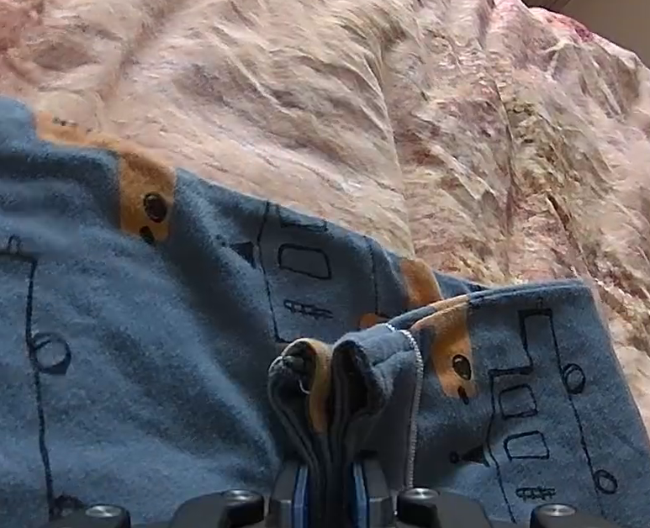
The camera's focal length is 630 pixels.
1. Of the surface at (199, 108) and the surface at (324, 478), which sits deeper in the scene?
The surface at (199, 108)
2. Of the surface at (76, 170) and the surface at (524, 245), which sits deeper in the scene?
The surface at (524, 245)
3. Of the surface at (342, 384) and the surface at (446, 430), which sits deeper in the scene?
The surface at (446, 430)
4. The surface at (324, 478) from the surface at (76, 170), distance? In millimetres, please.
108 millimetres
